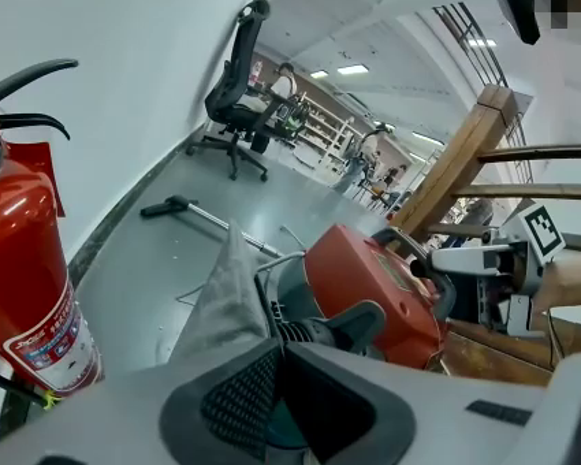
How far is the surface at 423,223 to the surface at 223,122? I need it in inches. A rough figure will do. ~52 inches.
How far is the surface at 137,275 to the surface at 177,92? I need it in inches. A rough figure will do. ~29 inches.
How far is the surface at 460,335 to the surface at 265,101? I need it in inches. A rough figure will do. ~68 inches.
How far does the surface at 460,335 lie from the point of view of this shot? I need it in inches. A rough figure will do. ~28 inches.
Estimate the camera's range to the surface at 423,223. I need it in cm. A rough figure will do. ~93 centimetres.
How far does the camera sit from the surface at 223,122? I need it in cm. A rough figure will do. ~125 centimetres.
